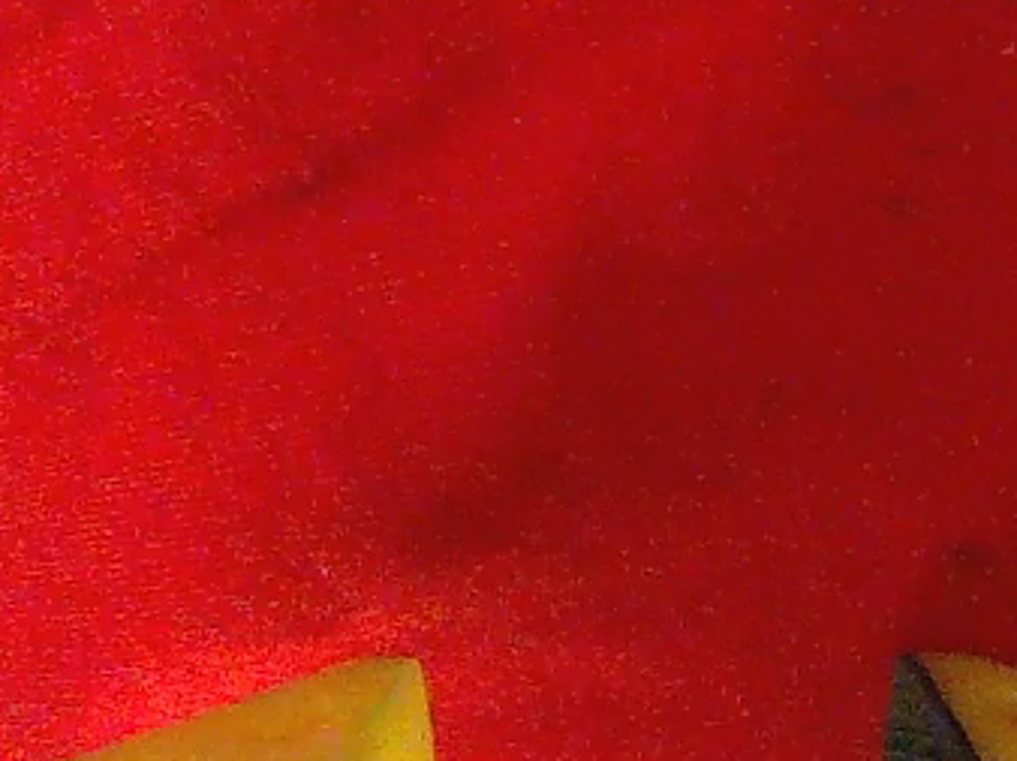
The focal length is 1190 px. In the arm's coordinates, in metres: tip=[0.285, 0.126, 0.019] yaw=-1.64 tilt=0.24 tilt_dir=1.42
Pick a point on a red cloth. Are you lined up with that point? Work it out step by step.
Red cloth: pixel (648, 142)
Where the gripper would land: (676, 658)
Error right in the picture: about -0.002 m
Error up in the picture: about 0.045 m
Picture right, in the arm's axes = (cos(yaw), sin(yaw)) = (cos(-1.64), sin(-1.64)) = (-0.069, -0.998)
Picture up, in the arm's axes = (-sin(yaw), cos(yaw)) = (0.998, -0.069)
Move = error right * picture right + error up * picture up = -0.002 * (-0.069, -0.998) + 0.045 * (0.998, -0.069) = (0.045, -0.001) m
Goal = tip + move = (0.285, 0.126) + (0.045, -0.001) = (0.330, 0.125) m
Length of the move = sqrt(0.045^2 + (-0.001)^2) = 0.045 m
Lined up (within 0.02 m)? 0.045 >= 0.02, so no
